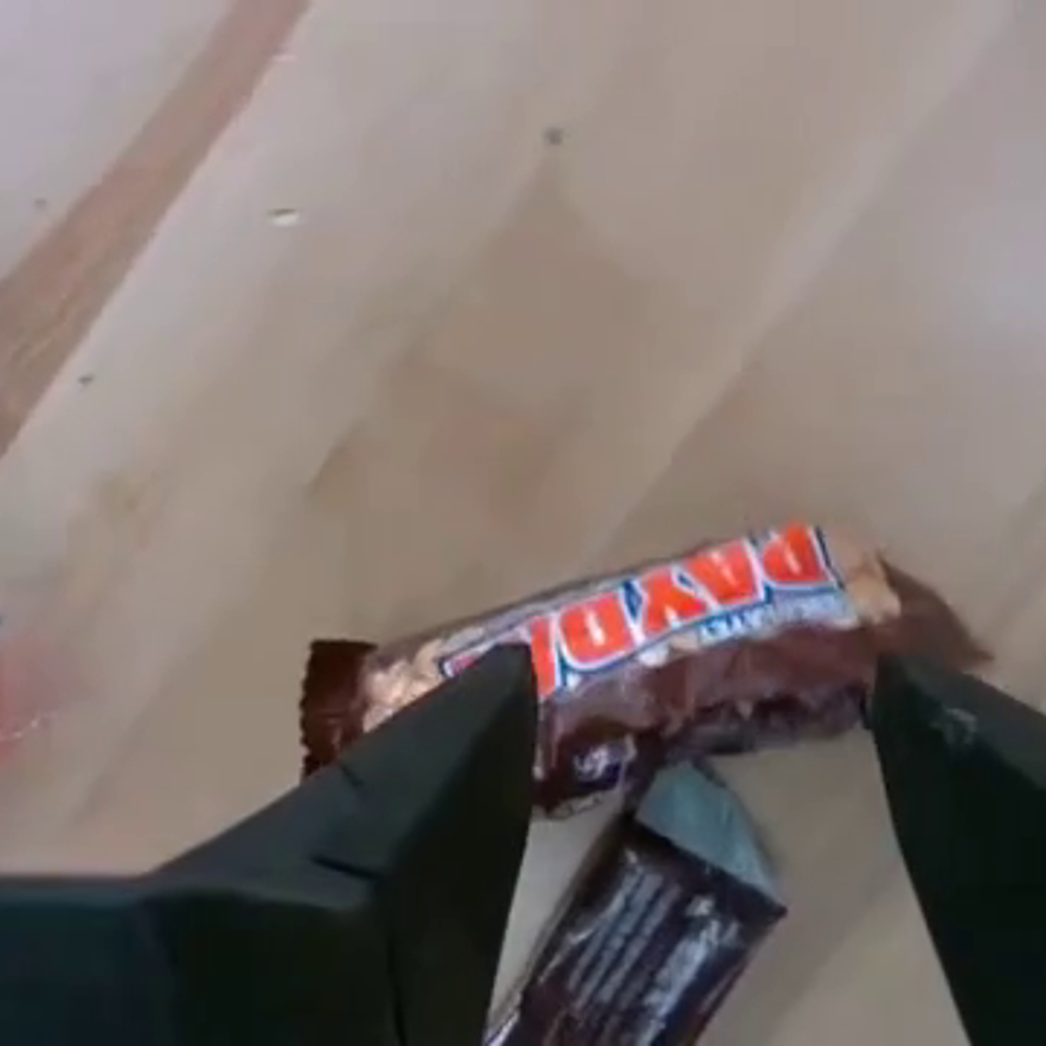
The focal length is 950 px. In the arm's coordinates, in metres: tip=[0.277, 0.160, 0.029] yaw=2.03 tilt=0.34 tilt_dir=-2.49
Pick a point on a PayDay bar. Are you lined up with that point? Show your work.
PayDay bar: at (640, 655)
Going straight down, the gripper lands at: (715, 669)
Gap right in the picture ≈ -0.010 m
Gap up in the picture ≈ 0.002 m
Picture right, in the arm's axes = (cos(yaw), sin(yaw)) = (cos(2.03), sin(2.03)) = (-0.443, 0.896)
Picture up, in the arm's axes = (-sin(yaw), cos(yaw)) = (-0.896, -0.443)
Move = gap right * picture right + gap up * picture up = -0.010 * (-0.443, 0.896) + 0.002 * (-0.896, -0.443) = (0.003, -0.010) m
New position = tip + move = (0.277, 0.160) + (0.003, -0.010) = (0.280, 0.150) m
Distance to move = sqrt(0.003^2 + (-0.010)^2) = 0.010 m
Lined up (within 0.02 m)? 0.010 < 0.02, so yes
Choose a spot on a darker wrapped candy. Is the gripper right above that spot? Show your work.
Darker wrapped candy: at (640, 928)
Going straight down, the gripper lands at: (715, 669)
Gap right in the picture ≈ -0.011 m
Gap up in the picture ≈ -0.045 m
Picture right, in the arm's axes = (cos(yaw), sin(yaw)) = (cos(2.03), sin(2.03)) = (-0.443, 0.896)
Picture up, in the arm's axes = (-sin(yaw), cos(yaw)) = (-0.896, -0.443)
Move = gap right * picture right + gap up * picture up = -0.011 * (-0.443, 0.896) + (-0.045) * (-0.896, -0.443) = (0.045, 0.010) m
New position = tip + move = (0.277, 0.160) + (0.045, 0.010) = (0.322, 0.170) m
Distance to move = sqrt(0.045^2 + 0.010^2) = 0.046 m
Lined up (within 0.02 m)? 0.046 >= 0.02, so no
